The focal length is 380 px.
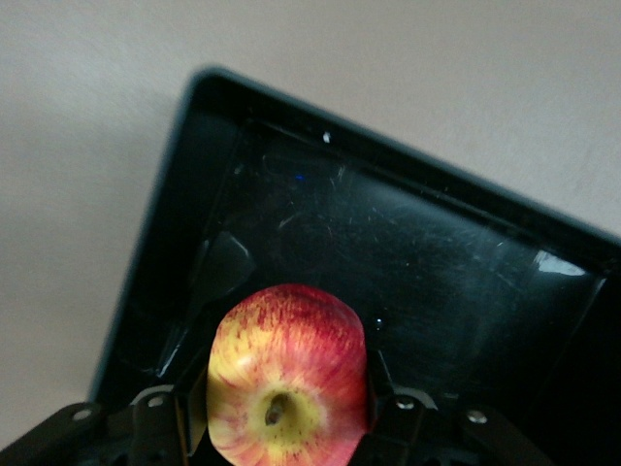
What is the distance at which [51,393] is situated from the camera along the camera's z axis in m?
0.31

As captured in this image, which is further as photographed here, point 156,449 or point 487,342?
point 487,342

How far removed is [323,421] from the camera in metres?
0.13

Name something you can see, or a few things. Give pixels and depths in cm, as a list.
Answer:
- apple [287, 375]: 12.7 cm

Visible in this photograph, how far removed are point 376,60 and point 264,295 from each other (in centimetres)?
19.0

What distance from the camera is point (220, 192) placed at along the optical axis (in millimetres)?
275

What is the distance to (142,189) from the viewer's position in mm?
276

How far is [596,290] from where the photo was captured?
29.0 centimetres

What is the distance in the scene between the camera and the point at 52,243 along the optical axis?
284 mm

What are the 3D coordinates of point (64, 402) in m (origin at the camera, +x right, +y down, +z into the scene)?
(-0.207, 0.138, 0.310)

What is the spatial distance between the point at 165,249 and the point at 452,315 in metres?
0.21

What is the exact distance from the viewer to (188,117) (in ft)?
0.57

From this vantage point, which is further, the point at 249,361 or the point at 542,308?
the point at 542,308

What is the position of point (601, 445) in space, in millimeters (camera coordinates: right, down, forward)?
(194, 140, 253)

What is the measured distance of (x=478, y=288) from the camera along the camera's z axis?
0.29m

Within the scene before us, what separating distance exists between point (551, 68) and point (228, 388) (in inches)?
11.38

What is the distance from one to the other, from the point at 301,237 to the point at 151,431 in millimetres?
195

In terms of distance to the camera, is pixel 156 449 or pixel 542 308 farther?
pixel 542 308
